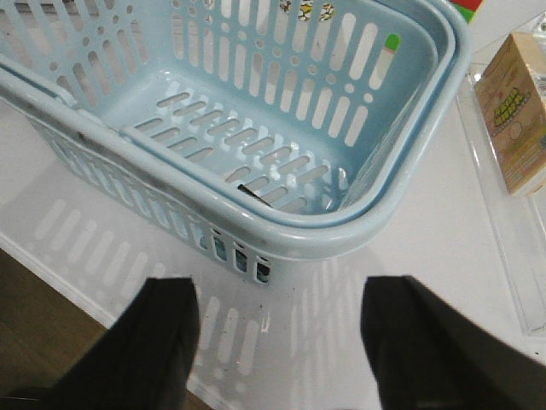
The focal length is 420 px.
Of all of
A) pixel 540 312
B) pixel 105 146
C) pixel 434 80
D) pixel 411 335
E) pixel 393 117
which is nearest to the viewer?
pixel 411 335

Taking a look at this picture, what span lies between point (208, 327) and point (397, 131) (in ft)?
0.722

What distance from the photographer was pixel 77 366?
80 mm

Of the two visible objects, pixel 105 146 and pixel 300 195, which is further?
pixel 300 195

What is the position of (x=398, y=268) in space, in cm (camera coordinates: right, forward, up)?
(12.0, 39.4, -6.9)

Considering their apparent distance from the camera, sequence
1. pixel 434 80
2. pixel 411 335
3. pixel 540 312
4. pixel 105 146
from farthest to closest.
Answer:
pixel 540 312
pixel 434 80
pixel 105 146
pixel 411 335

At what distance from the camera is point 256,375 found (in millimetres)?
337

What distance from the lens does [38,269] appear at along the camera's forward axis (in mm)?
363

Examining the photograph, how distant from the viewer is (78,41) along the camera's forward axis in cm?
36.7

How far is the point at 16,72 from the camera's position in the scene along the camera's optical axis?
0.767ft

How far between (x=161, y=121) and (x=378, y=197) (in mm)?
301

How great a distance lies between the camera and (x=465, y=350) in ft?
0.251

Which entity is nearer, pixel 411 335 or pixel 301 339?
pixel 411 335

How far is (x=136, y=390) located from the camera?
0.073 metres

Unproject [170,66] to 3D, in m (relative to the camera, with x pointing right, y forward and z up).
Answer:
(-0.113, 0.475, 0.145)

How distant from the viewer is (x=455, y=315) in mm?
89

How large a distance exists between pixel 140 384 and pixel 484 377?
58 mm

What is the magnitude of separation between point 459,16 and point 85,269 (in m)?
0.352

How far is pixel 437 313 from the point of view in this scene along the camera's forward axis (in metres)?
0.090

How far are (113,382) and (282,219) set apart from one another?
0.424ft

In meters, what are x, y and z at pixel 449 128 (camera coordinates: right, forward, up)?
(0.207, 0.489, 0.077)

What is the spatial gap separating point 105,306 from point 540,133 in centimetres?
42.1

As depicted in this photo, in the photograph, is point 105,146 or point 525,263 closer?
point 105,146
